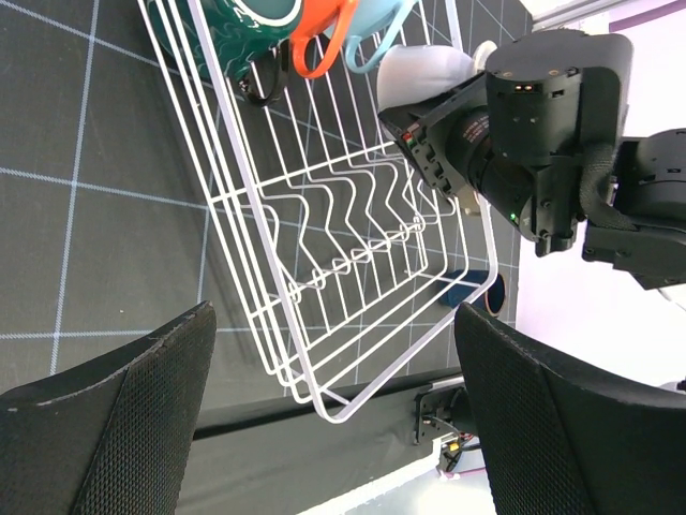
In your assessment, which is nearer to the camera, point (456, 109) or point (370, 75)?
point (456, 109)

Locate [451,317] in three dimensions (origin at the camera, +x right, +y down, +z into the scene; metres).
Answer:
(0.120, 0.064, 0.468)

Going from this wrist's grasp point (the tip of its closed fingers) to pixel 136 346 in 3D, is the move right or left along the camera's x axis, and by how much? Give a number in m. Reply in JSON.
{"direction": "left", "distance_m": 0.047}

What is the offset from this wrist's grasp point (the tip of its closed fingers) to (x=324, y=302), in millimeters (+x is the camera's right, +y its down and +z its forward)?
(-19, 29, 323)

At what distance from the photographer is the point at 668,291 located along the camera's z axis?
25.2 centimetres

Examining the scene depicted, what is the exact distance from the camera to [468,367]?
0.13m

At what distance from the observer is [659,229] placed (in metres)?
0.22

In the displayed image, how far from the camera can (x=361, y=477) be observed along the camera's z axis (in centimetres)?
51.9

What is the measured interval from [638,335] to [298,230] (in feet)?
2.21

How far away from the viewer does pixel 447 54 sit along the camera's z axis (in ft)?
1.24

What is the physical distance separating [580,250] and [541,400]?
2.805 feet

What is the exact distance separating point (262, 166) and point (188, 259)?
0.12 metres

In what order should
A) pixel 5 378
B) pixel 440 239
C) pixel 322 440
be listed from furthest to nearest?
pixel 440 239
pixel 322 440
pixel 5 378

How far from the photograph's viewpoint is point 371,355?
0.53 meters

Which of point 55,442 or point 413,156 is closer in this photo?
point 55,442

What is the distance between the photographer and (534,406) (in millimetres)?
88

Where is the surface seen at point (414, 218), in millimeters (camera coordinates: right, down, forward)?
(98, -57, 584)

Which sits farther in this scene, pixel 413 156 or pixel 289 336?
pixel 289 336

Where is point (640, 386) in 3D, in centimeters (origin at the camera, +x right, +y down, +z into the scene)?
(5.3, 2.3, 7.5)

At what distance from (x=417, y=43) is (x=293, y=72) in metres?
0.24

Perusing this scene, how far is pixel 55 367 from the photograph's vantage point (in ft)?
0.97

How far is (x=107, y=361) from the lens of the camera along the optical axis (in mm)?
92

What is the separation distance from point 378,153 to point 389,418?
34.5 centimetres

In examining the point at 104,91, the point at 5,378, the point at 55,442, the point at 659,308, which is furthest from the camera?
the point at 659,308

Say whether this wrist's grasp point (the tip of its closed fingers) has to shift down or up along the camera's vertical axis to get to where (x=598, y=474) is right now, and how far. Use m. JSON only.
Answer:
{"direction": "down", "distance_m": 0.017}

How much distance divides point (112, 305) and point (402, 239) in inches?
14.26

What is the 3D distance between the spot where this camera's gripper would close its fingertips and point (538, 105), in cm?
15.4
